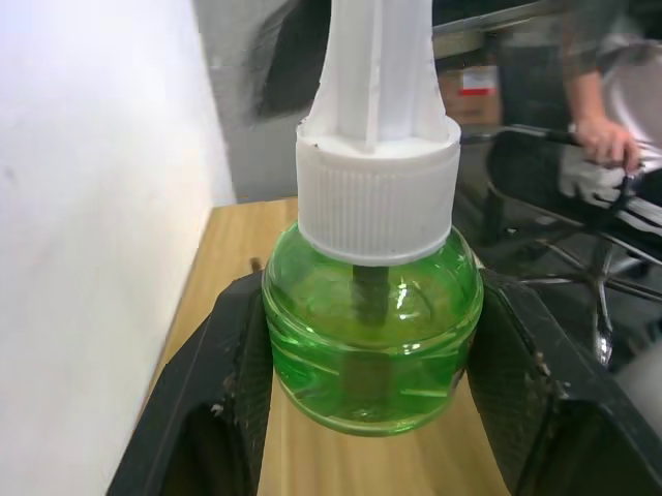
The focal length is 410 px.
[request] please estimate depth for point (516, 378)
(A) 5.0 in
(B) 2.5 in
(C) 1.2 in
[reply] B
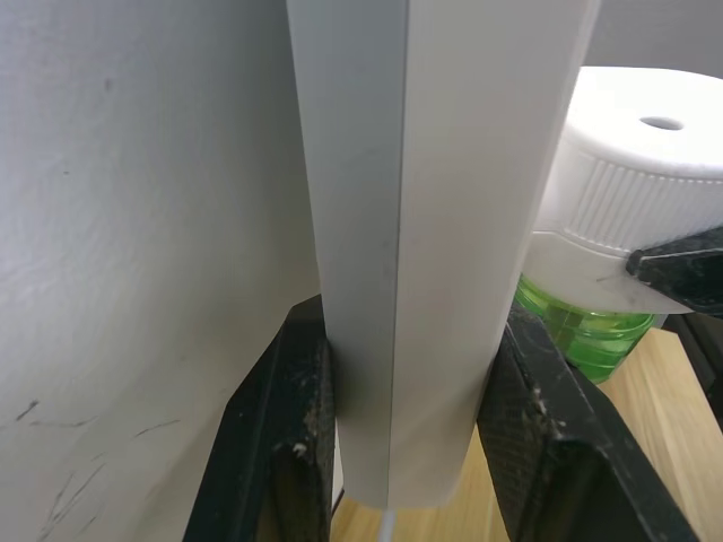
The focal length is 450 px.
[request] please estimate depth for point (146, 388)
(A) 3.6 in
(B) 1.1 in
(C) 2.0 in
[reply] A
